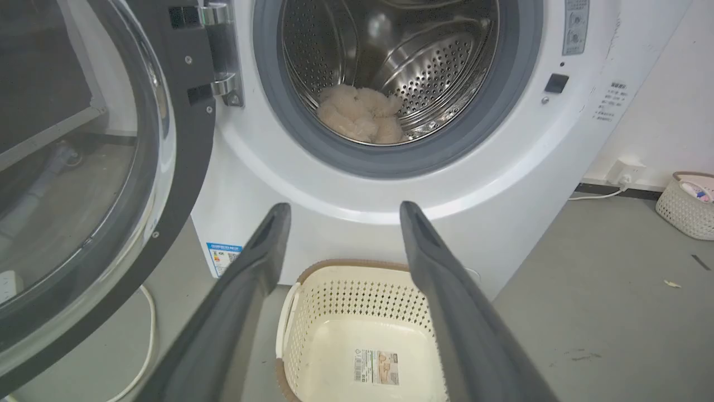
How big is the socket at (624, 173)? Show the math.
Real span ≈ 12.5 cm
Opposite edges: (615, 185), (637, 158)
Span in pixels = √((637 − 615)² + (185 − 158)²) = 35 px
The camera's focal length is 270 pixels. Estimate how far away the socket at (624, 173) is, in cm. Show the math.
Depth = focal length × real span ÷ span in pixels = 270 × 12.5 ÷ 35 = 96.4 cm
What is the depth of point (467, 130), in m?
0.385
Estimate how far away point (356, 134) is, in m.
0.512
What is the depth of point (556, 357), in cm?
53.7
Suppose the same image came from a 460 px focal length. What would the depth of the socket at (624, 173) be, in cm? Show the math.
Depth = focal length × real span ÷ span in pixels = 460 × 12.5 ÷ 35 = 164.3 cm
